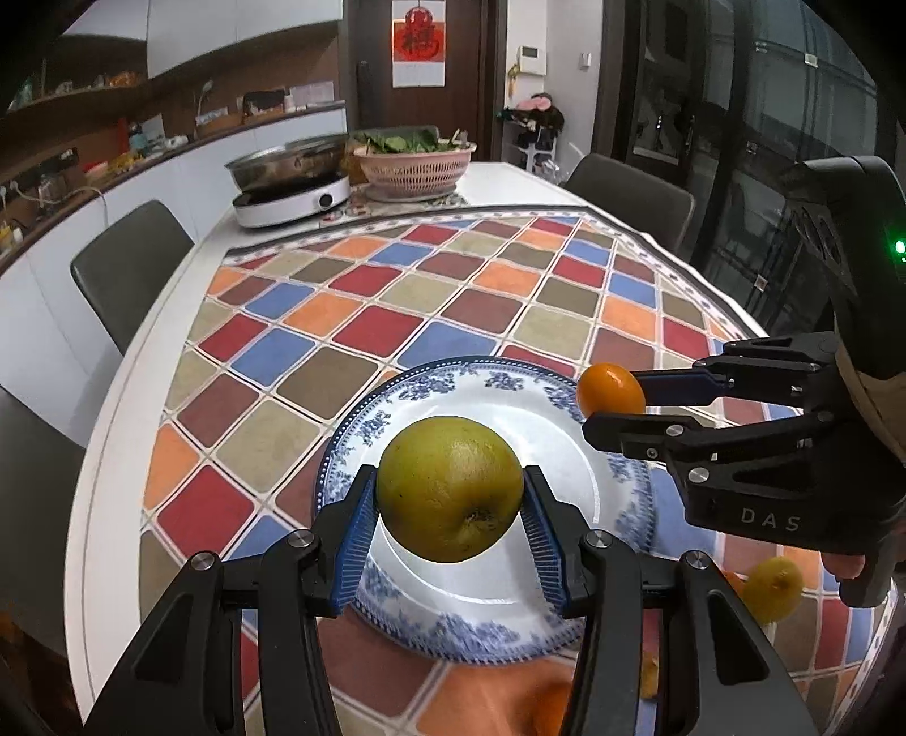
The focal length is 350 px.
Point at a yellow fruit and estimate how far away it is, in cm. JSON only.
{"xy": [448, 494], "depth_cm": 9.0}
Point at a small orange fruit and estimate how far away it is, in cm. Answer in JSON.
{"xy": [609, 386], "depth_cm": 14.4}
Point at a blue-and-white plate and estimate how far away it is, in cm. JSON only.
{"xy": [482, 609], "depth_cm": 15.8}
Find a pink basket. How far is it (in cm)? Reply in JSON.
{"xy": [401, 175], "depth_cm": 54.5}
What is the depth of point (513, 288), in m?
0.384
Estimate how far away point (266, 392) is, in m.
0.272
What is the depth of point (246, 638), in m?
0.138
